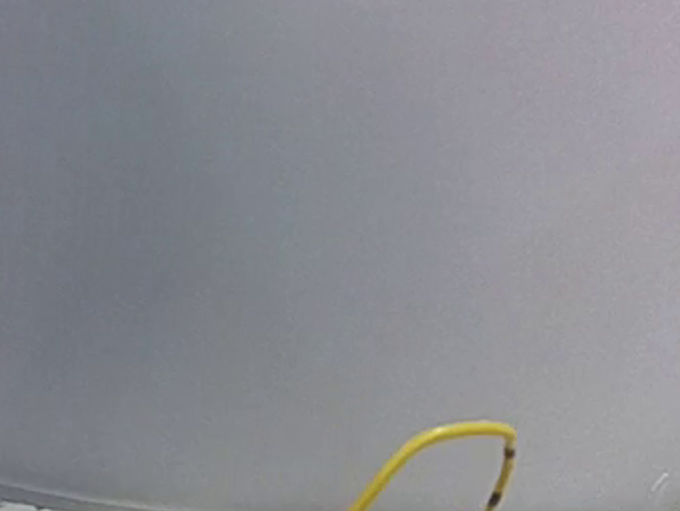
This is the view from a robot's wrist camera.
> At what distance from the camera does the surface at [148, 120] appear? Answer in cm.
Approximately 57.3cm.
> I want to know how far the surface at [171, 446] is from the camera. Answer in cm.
That's 72.0cm.
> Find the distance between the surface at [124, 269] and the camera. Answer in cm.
It's 62.6cm away.
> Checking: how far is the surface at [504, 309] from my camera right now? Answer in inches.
That's 28.2in.
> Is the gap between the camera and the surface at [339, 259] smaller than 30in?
Yes.
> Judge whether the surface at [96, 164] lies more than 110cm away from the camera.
No.
